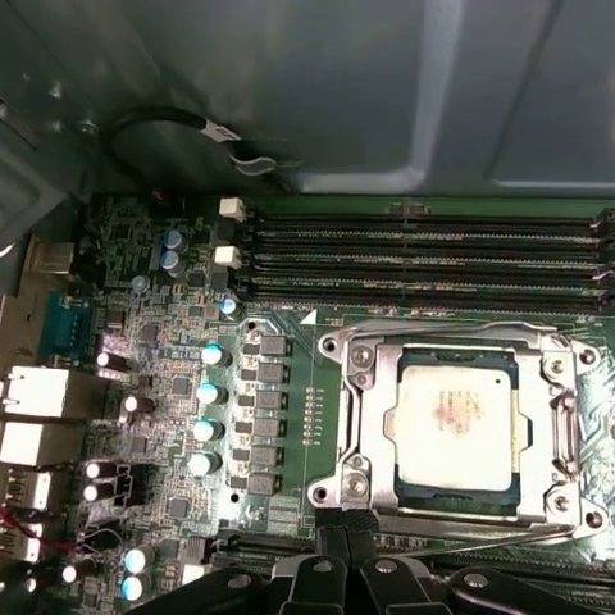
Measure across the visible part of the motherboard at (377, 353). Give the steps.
Real size ≈ 13.2 cm
Opposite edges: (377, 197), (377, 543)
Size in pixels = 543 − 197 = 346 px
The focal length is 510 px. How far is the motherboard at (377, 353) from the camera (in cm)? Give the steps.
Distance = focal length × real size ÷ size in pixels = 510 × 13.2 ÷ 346 = 19.5 cm
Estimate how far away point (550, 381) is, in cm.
17.9
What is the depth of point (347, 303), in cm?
19.9
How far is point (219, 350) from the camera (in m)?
0.194
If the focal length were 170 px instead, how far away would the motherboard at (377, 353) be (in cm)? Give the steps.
Distance = focal length × real size ÷ size in pixels = 170 × 13.2 ÷ 346 = 6.5 cm
